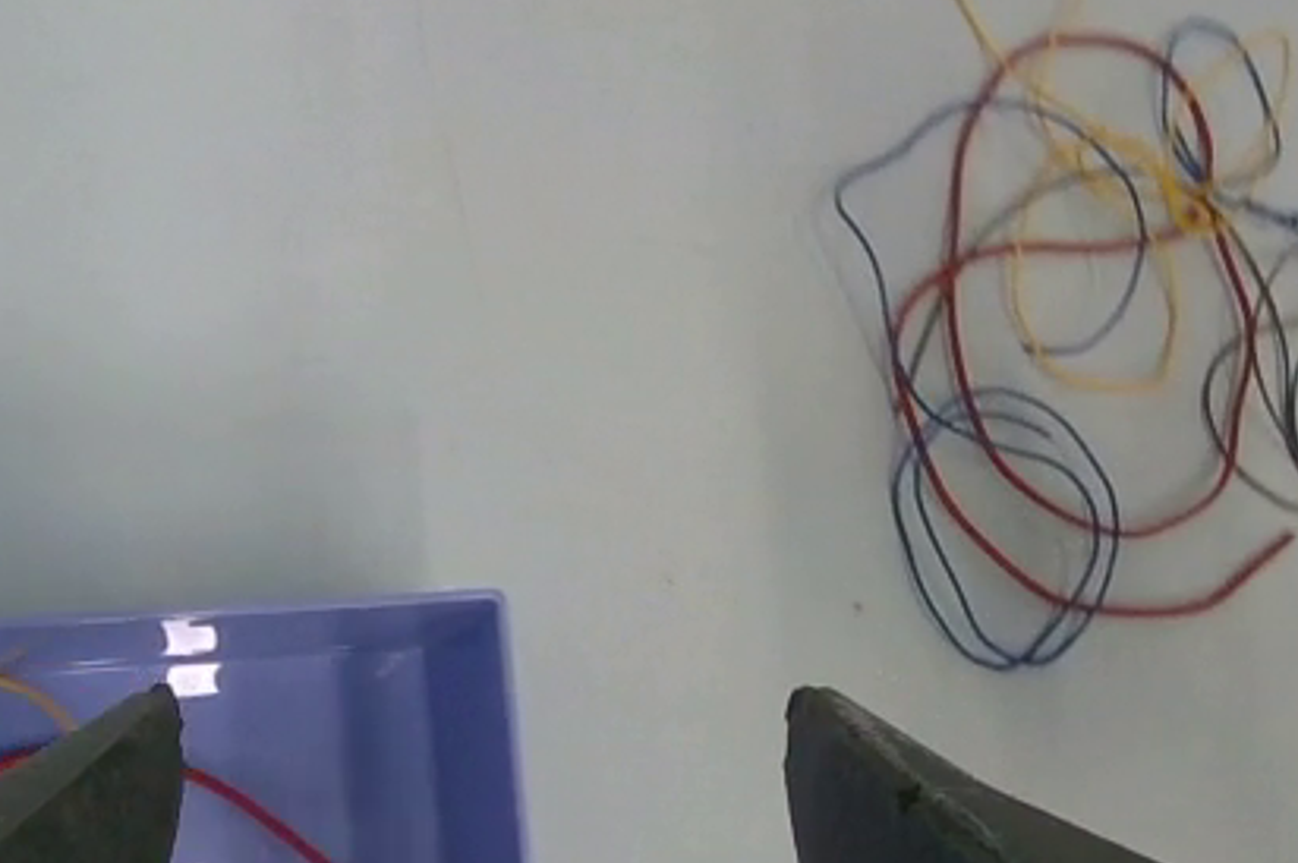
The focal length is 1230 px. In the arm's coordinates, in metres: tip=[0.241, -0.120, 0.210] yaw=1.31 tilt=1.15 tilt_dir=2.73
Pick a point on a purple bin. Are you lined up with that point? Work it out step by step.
Purple bin: at (360, 716)
Spot straight below the gripper: (269, 812)
Offset right in the picture ≈ 0.025 m
Offset up in the picture ≈ 0.026 m
Picture right, in the arm's axes = (cos(yaw), sin(yaw)) = (cos(1.31), sin(1.31)) = (0.258, 0.966)
Picture up, in the arm's axes = (-sin(yaw), cos(yaw)) = (-0.966, 0.258)
Move = offset right × picture right + offset up × picture up = 0.025 × (0.258, 0.966) + 0.026 × (-0.966, 0.258) = (-0.019, 0.031) m
Target = tip + move = (0.241, -0.120) + (-0.019, 0.031) = (0.222, -0.089) m
Length of the move = √((-0.019)² + 0.031²) = 0.036 m
Lined up (within 0.02 m)? 0.036 ≥ 0.02, so no
